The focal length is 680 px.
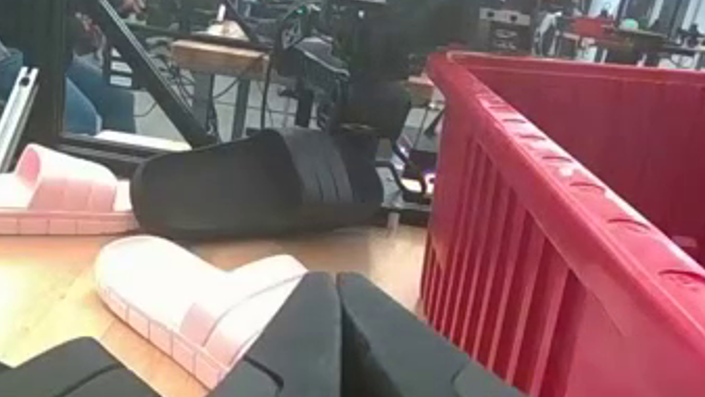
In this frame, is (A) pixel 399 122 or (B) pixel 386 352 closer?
(B) pixel 386 352

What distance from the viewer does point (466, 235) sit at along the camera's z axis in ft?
1.30

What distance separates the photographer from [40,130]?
742 mm

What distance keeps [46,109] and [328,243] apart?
0.36m

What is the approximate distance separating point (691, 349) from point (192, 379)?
1.112ft

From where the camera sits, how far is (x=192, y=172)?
61.6 cm

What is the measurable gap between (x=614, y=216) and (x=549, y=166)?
0.04 m

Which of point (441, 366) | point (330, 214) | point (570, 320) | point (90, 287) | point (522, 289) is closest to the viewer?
point (441, 366)

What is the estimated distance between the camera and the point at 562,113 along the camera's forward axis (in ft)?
1.94

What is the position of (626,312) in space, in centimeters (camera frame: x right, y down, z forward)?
(5.7, 2.4, 15.1)

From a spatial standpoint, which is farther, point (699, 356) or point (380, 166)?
point (380, 166)

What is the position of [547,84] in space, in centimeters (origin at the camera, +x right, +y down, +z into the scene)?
(15.8, -9.4, 58.6)

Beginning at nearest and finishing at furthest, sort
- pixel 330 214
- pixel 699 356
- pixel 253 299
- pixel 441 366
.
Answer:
pixel 441 366 → pixel 699 356 → pixel 253 299 → pixel 330 214

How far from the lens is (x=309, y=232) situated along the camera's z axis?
692 millimetres

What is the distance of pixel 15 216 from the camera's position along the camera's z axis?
55.0cm

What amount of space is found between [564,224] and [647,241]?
0.094ft

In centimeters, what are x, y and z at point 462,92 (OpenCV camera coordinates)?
(5.8, -5.7, 38.1)

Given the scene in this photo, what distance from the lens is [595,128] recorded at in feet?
1.96

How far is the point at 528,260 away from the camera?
0.903ft

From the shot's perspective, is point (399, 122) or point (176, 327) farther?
point (399, 122)

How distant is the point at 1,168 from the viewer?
666 millimetres

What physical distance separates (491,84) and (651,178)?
0.16 metres

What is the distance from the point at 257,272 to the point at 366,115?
327 millimetres
